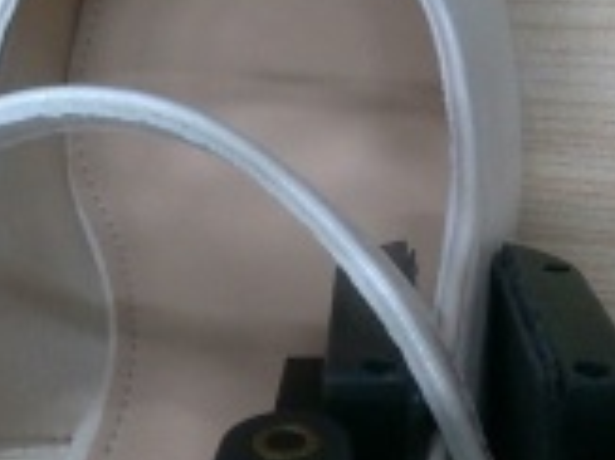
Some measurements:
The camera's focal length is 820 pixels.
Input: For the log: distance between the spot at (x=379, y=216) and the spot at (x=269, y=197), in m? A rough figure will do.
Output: 0.02 meters
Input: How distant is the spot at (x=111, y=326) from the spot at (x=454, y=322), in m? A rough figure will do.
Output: 0.07 meters
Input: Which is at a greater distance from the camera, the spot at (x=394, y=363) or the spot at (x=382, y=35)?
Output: the spot at (x=382, y=35)
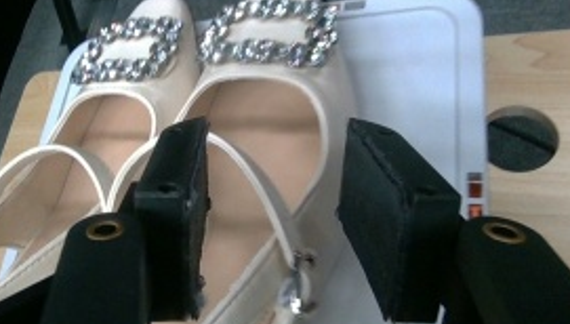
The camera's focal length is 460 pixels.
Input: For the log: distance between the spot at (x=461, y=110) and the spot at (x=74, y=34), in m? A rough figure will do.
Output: 1.45 meters
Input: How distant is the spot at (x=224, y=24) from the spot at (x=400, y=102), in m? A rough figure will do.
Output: 0.08 meters
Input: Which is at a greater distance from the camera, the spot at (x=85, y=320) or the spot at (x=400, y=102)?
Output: the spot at (x=400, y=102)
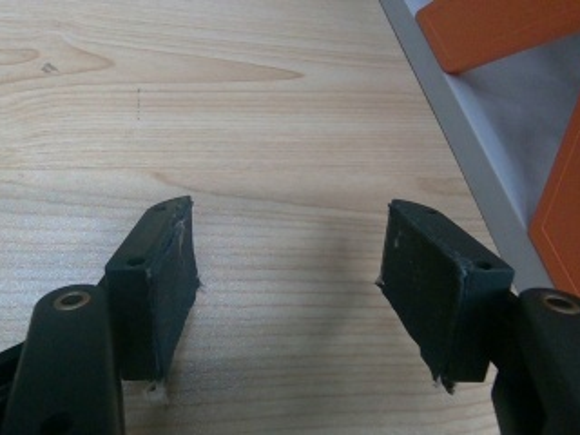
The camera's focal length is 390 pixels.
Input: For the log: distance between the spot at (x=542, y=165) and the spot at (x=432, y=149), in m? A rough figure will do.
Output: 0.04 meters
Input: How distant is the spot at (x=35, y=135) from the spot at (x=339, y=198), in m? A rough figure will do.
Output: 0.10 meters
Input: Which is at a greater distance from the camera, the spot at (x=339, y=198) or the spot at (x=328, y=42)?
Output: the spot at (x=328, y=42)
